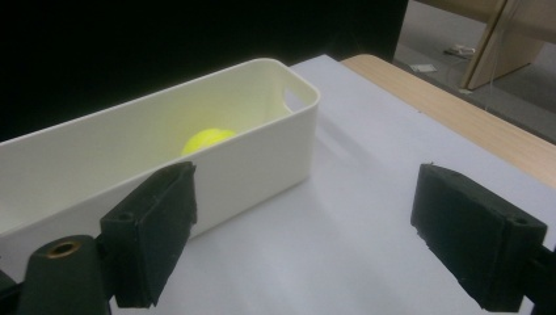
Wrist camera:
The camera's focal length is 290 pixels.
Is the point at x=245, y=263 nearer to the point the photo was taken from than the point at x=158, y=250?
A: Yes
B: No

B

Is the point at x=188, y=155 nearer to the point the photo was taken from than the bin at x=262, y=163?
A: No
B: Yes

B

Is the point at x=516, y=238 nearer to the point the photo was taken from than the point at x=102, y=160?
A: Yes
B: No

A

